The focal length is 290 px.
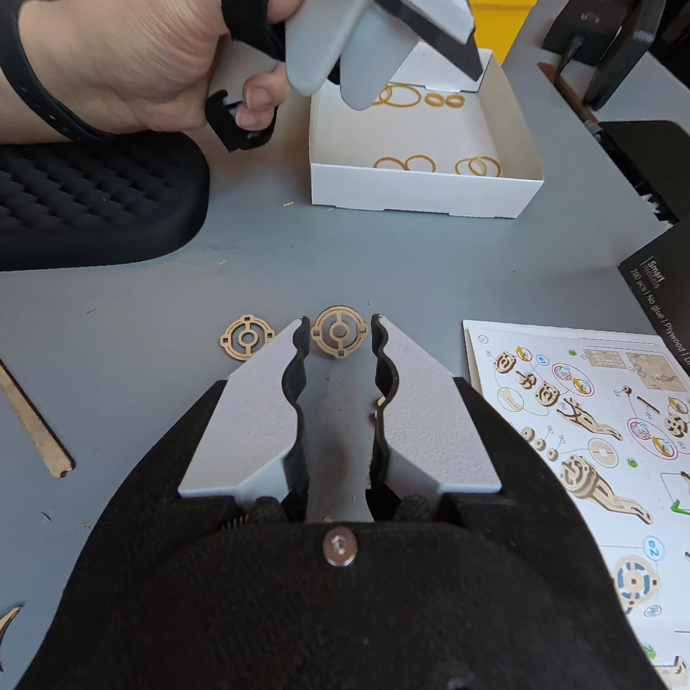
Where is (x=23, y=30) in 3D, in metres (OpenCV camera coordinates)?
(-0.158, -0.154, 0.142)

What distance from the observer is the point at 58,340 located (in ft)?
0.552

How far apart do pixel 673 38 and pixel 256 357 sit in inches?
114.15

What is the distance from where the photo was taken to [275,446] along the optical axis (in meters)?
0.072

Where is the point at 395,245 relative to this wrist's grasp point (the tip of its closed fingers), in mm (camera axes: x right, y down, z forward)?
(39, -61, 64)

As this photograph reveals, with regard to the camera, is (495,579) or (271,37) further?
(271,37)

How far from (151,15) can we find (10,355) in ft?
0.605

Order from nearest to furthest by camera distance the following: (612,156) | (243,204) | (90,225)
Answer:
(90,225), (243,204), (612,156)

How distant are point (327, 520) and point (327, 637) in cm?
11.5

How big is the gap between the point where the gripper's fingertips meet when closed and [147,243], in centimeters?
14.2

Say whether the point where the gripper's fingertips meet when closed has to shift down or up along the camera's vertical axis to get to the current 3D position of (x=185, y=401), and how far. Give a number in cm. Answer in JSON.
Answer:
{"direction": "down", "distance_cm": 4.5}

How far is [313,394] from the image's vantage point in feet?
0.549

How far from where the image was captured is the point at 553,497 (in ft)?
0.201

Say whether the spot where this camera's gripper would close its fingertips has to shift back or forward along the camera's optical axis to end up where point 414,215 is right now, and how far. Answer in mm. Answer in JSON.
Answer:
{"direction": "forward", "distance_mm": 78}

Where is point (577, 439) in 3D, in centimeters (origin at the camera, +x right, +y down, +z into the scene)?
(12.4, 5.0, 15.4)

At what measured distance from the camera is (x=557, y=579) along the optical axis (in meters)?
0.049

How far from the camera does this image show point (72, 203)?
0.187m

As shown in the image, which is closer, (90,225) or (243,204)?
(90,225)

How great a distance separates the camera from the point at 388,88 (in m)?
0.298

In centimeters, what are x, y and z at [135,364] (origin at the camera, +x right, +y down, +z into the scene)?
(-12.1, 1.1, 16.6)

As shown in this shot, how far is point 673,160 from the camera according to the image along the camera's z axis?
11.27 inches

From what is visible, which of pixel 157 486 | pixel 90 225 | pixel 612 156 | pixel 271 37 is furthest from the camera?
pixel 612 156

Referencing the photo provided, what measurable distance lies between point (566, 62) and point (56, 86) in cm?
47.6

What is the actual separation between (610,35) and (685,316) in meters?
0.379

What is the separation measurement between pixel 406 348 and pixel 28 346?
21.2 cm

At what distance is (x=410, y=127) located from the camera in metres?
0.275

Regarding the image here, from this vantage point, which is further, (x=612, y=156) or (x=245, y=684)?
(x=612, y=156)
